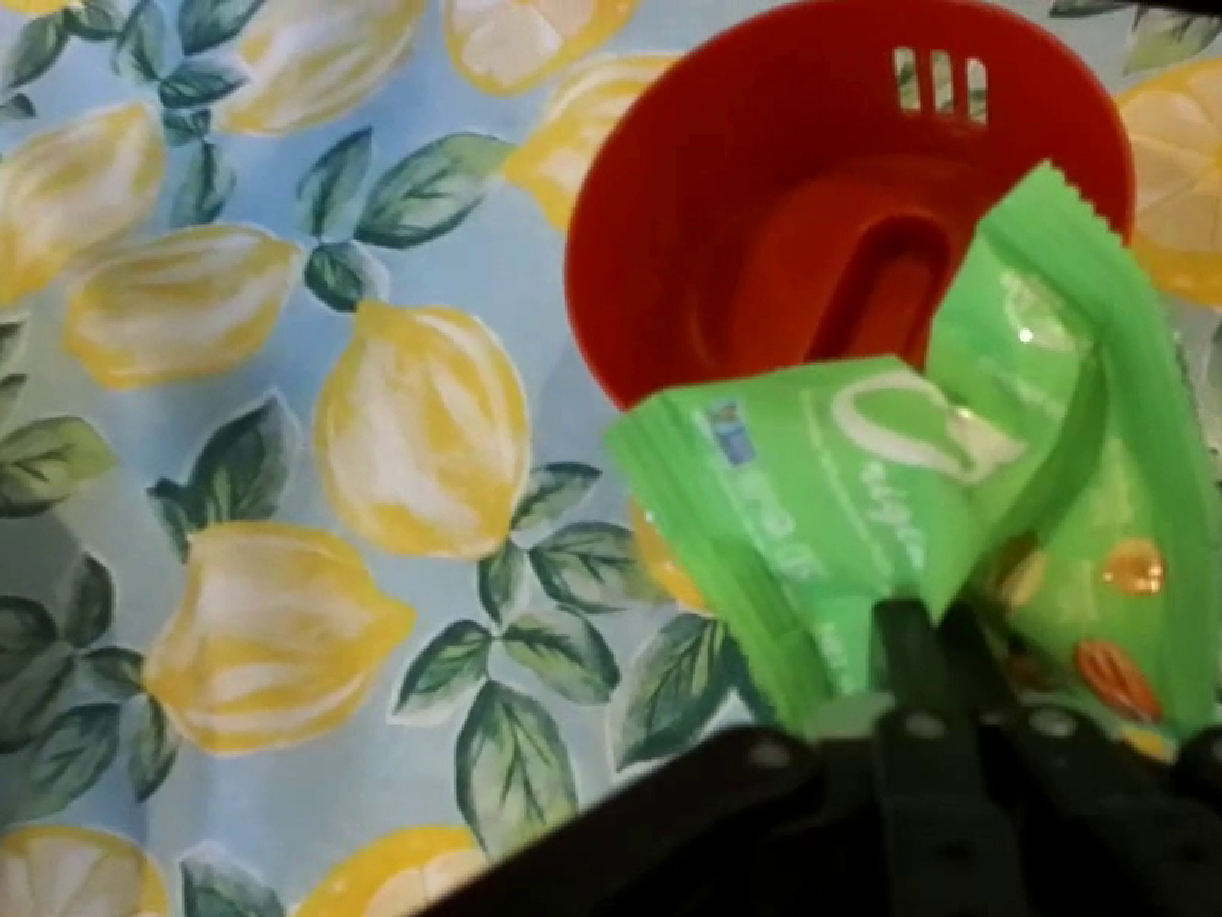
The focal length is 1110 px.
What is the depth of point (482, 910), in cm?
9.6
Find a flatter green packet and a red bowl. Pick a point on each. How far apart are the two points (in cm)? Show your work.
Flatter green packet: pixel (850, 484), depth ≈ 16.4 cm
Red bowl: pixel (809, 161), depth ≈ 29.7 cm
Difference across the image ≈ 9.4 cm
Depth difference = 29.7 - 16.4 = 13.3 cm
Distance = √(difference across the image² + depth difference²) = √(9.4² + 13.3²) = 16.3 cm
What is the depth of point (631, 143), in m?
0.261
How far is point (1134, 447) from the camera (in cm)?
15.6
